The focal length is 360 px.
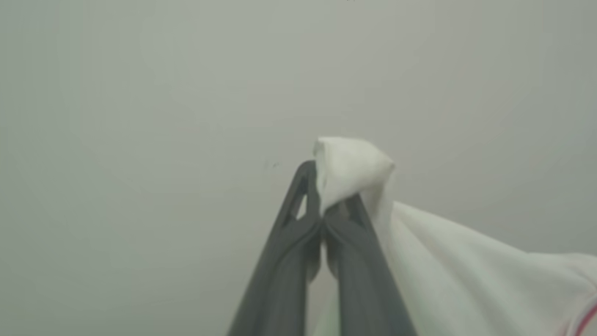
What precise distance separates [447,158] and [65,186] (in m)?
0.554

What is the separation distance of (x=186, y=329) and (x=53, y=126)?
1.175 ft

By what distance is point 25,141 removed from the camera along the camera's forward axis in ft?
1.691

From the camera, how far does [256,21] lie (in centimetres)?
47.7

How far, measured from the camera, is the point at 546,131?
53.6 centimetres

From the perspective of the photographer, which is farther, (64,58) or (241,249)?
(241,249)

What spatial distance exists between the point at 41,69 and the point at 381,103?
0.450m

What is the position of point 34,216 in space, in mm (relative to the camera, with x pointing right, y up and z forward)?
(-373, -67, 549)

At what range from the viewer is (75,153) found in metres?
0.522

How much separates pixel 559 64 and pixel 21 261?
0.862 metres

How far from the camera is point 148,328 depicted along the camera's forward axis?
1.984 ft

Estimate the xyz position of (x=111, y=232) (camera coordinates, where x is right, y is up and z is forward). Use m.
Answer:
(-0.269, -0.093, 0.558)

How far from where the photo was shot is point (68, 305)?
1.940 feet

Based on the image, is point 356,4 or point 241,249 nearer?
point 356,4

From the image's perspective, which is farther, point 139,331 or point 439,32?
point 139,331

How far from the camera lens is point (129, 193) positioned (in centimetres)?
54.1

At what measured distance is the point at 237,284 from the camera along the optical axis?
0.585m

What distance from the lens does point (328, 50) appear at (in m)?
0.487

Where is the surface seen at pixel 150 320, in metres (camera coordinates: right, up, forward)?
(-0.229, -0.236, 0.601)

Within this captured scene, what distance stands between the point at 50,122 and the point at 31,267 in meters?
0.225

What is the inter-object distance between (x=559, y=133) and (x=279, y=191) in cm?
46.1
